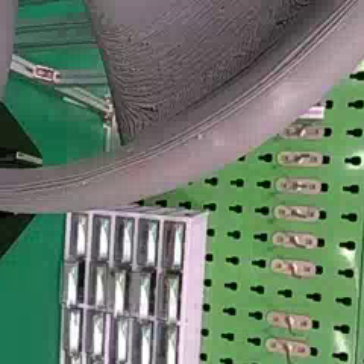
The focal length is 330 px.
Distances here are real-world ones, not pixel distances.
Operator: How far is it from the spot at pixel (x=144, y=326) over to the spot at pixel (x=346, y=152)? A rough figure will do. Say it as you would aloud.
Robot: forty-five centimetres
Operator: How far does the camera sit from the spot at pixel (x=144, y=326)? A rough figure will do. Say it as you would aloud.
Robot: fifty-one centimetres
Operator: What depth would a depth sensor at the camera report for the spot at pixel (x=41, y=322)? A rough figure will do. Say it as you would aloud.
Robot: fifty-one centimetres
Operator: What is the depth value of the spot at pixel (x=65, y=343)? A rough figure will do. Say it as you would aloud.
Robot: fifty-five centimetres
Operator: depth from camera for the spot at pixel (x=346, y=152)
A rough figure will do. Say it as you would aloud.
Robot: fifty-eight centimetres
Operator: Can you tell how far the spot at pixel (x=67, y=323) is from the camera? A rough figure will do. Say it as you would aloud.
Robot: fifty-five centimetres
